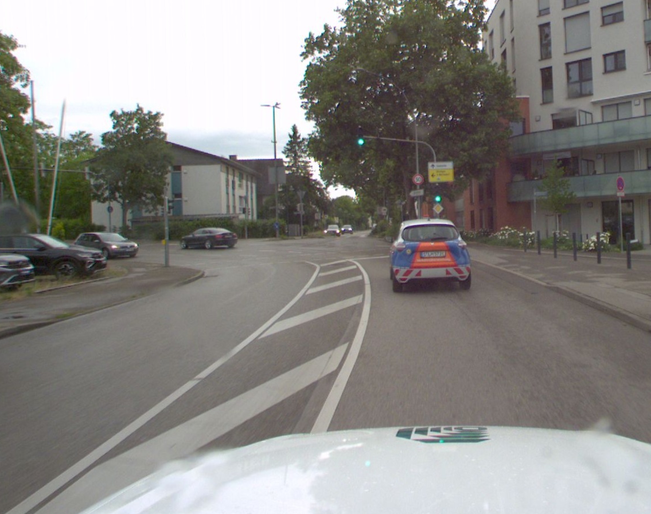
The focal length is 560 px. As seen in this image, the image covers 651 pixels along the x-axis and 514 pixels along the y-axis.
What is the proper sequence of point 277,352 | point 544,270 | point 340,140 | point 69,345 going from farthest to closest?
point 340,140 > point 544,270 > point 69,345 > point 277,352

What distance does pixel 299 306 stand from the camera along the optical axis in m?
10.8

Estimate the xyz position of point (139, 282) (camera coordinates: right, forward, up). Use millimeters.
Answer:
(-5328, 18300, -699)

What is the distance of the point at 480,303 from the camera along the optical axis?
9.63m

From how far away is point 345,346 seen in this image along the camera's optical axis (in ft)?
23.0

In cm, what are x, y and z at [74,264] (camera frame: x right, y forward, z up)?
(-767, 1976, -16)

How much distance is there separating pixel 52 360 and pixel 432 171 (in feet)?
72.8

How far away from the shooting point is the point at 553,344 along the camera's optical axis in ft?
21.1

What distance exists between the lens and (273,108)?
46.1 metres

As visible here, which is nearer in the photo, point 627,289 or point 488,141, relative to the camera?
point 627,289

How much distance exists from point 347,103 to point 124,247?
49.3 feet

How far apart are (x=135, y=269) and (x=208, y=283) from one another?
7.88 meters

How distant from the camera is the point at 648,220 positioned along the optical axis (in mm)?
28776

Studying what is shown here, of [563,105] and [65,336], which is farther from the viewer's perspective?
[563,105]

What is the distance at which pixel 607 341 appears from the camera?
247 inches

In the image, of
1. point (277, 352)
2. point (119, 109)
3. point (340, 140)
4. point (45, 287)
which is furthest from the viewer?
point (119, 109)

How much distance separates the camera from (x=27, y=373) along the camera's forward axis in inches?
287

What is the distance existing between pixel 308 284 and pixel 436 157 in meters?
19.0

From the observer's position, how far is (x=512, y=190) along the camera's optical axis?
34144mm

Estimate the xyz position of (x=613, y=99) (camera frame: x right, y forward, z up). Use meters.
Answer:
(17.04, 29.70, 9.12)

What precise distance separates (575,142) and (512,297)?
2356cm

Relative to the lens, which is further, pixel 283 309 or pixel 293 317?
pixel 283 309

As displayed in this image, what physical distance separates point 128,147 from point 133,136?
12.3 ft
